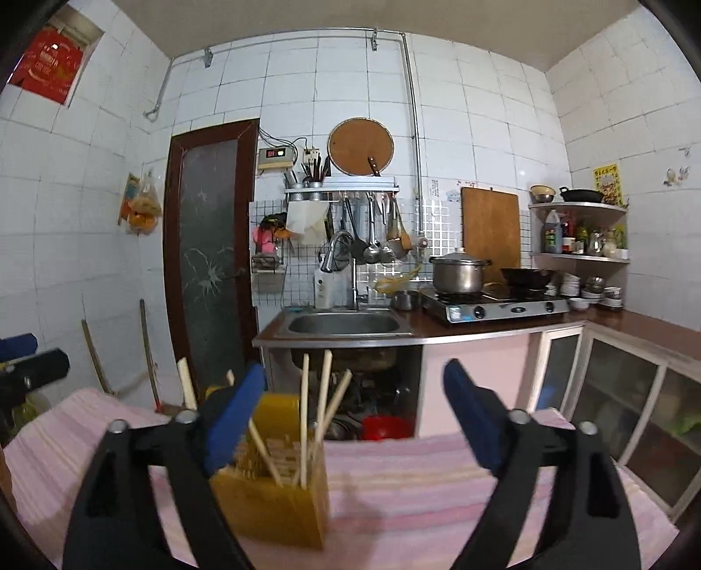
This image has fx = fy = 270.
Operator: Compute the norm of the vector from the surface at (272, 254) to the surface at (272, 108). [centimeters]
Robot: About 92.6 centimeters
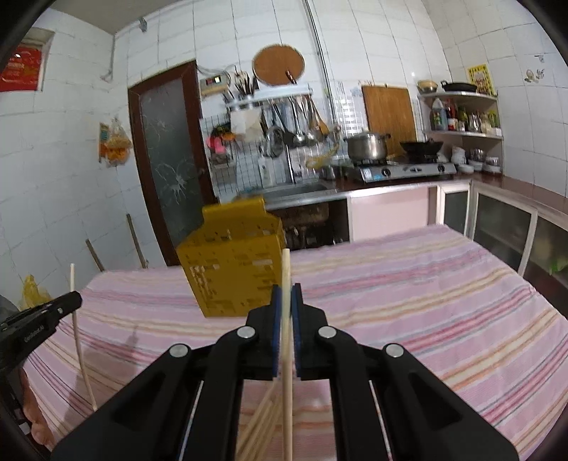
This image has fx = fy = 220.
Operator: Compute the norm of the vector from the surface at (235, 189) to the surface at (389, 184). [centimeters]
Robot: About 105.3 centimeters
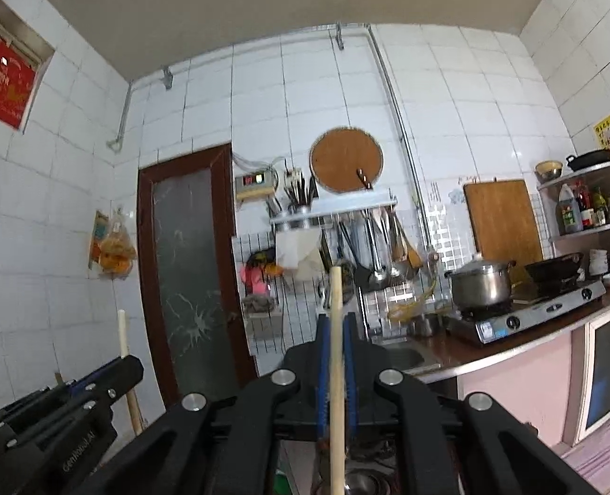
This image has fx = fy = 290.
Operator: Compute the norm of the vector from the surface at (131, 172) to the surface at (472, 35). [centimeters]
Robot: About 259.8 centimeters
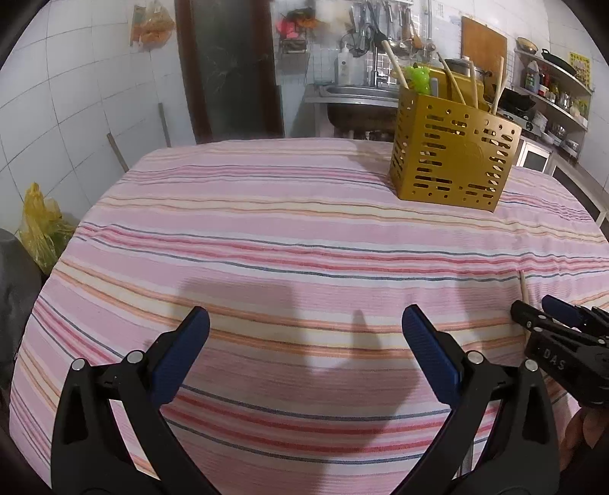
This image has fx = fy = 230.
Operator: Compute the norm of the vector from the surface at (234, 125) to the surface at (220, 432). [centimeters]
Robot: About 167.9 centimeters
